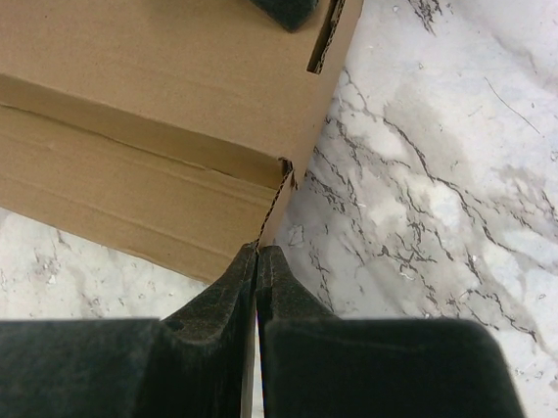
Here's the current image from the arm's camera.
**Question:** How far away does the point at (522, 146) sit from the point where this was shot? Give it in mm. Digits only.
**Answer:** 174

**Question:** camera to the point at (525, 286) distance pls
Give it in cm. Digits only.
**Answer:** 17.5

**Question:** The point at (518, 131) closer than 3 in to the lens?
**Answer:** no

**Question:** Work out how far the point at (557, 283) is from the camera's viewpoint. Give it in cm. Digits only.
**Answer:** 17.3

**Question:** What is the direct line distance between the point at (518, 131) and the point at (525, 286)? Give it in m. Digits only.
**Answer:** 0.071

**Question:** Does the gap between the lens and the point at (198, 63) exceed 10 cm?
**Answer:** yes

